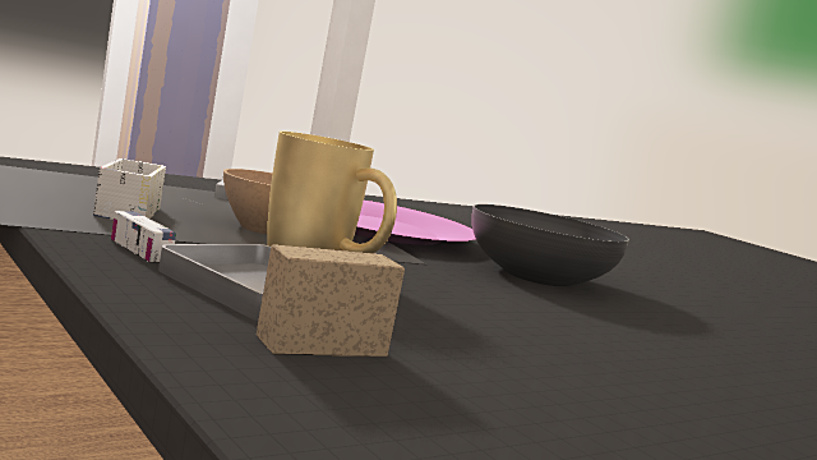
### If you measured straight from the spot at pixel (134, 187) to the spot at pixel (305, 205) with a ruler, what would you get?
Approximately 16 cm

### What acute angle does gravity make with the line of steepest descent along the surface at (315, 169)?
Approximately 1°

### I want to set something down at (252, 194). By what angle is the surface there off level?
Approximately 71°

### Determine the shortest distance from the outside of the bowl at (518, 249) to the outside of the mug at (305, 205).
Approximately 14 cm

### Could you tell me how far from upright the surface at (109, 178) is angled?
Approximately 0°

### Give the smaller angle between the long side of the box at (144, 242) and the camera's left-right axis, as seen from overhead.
Approximately 46°

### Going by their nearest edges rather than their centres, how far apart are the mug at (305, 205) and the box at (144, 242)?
Approximately 8 cm

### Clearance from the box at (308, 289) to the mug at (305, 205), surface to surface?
Approximately 13 cm

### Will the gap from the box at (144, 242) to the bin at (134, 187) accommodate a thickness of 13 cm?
Nope

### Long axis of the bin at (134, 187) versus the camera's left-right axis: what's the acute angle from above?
Approximately 82°

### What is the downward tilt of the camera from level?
Approximately 9°

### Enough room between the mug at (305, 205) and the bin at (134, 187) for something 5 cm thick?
Yep

